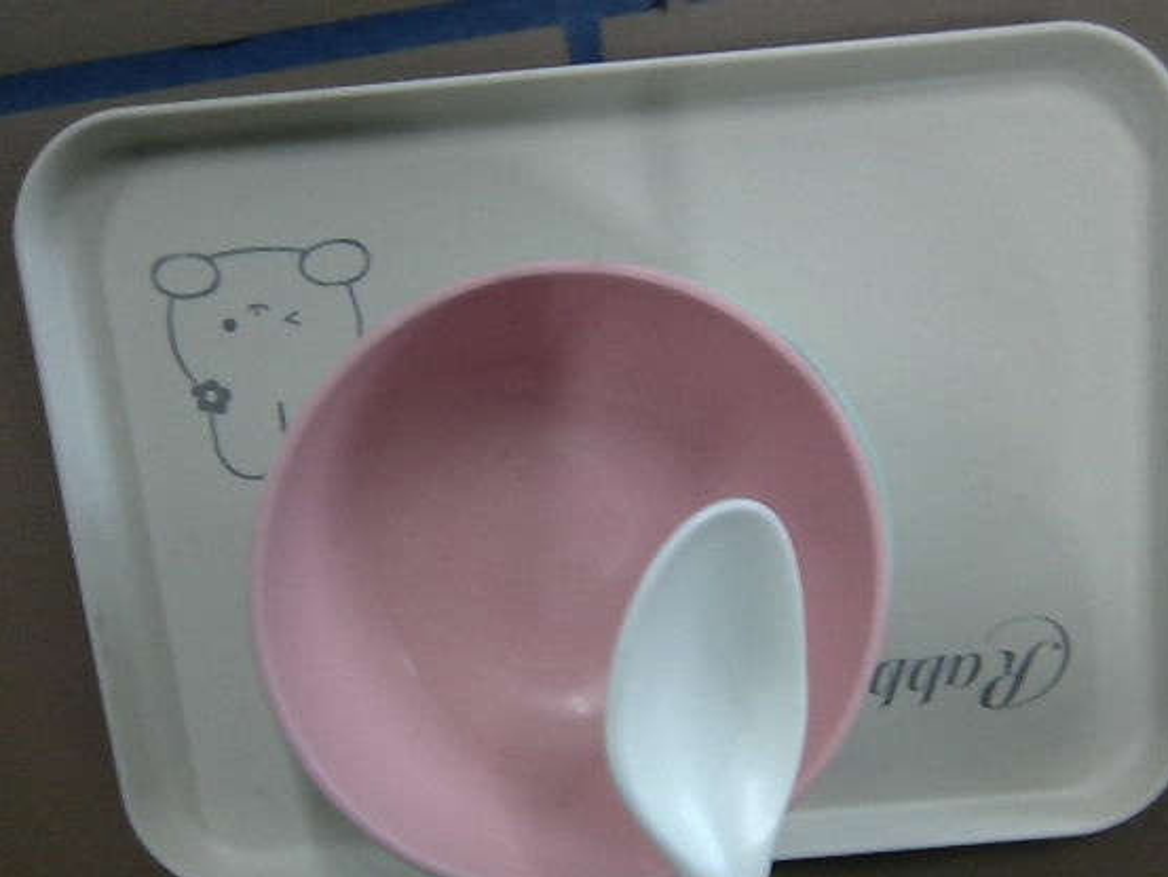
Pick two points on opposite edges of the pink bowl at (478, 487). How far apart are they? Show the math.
Real size: about 13.7 cm
Edges: (304, 765), (826, 387)
Size in pixels = sqrt((826 - 304)^2 + (765 - 387)^2) = 644 px
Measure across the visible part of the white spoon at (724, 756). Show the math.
Real size: about 3.5 cm
Edges: (609, 756), (799, 756)
Size in pixels = 799 - 609 = 190 px
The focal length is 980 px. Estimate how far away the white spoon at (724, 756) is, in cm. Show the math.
Depth = focal length * real size / size in pixels = 980 * 3.5 / 190 = 18.1 cm
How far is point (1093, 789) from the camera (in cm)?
28.9
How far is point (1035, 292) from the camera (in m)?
0.27
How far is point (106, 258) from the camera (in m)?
0.27
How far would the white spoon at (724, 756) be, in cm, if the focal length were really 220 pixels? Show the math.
Depth = focal length * real size / size in pixels = 220 * 3.5 / 190 = 4.1 cm
